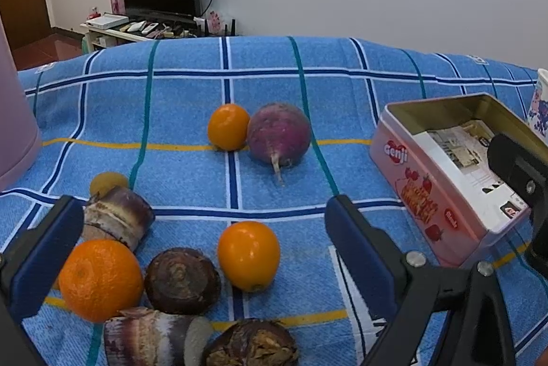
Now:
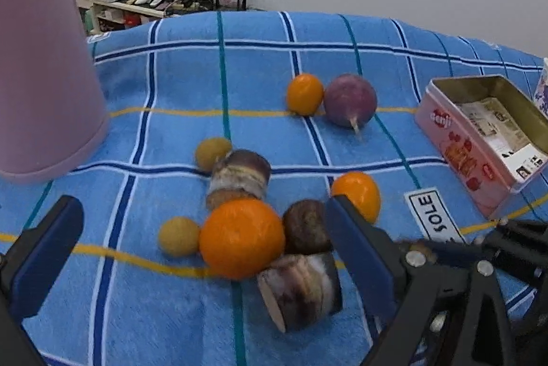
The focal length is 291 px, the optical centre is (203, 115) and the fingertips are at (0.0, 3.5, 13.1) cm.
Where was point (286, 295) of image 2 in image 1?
[115, 345]
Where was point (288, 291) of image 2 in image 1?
[118, 342]
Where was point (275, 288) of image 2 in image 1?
[108, 335]
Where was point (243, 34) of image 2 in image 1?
[173, 63]
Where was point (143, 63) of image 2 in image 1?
[76, 93]
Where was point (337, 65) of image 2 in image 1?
[277, 93]
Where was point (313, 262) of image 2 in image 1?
[161, 320]
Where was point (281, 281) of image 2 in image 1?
[117, 331]
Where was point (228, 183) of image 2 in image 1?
[89, 218]
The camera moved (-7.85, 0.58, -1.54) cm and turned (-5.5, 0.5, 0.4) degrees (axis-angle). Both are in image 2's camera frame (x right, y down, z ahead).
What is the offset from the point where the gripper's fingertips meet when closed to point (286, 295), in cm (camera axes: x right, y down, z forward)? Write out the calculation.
Same point in image 1: (115, 345)
Lens distortion: too large to triangulate
Depth ~ 11.2 cm
Right of the camera ~ 3.9 cm
Down from the camera ~ 8.3 cm
Offset = (right, down, depth) - fingertips = (3.9, 8.3, 11.2) - (0.0, 3.5, 13.1) = (3.9, 4.8, -1.9) cm
Would closing now pinch that exact spot? no
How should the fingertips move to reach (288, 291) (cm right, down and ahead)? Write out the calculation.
Same point in image 1: (118, 342)
Lens distortion: too large to triangulate
Depth ~ 11.3 cm
Right of the camera ~ 3.9 cm
Down from the camera ~ 8.2 cm
Offset = (right, down, depth) - fingertips = (3.9, 8.2, 11.3) - (0.0, 3.5, 13.1) = (3.9, 4.7, -1.8) cm
Would closing now pinch that exact spot? no
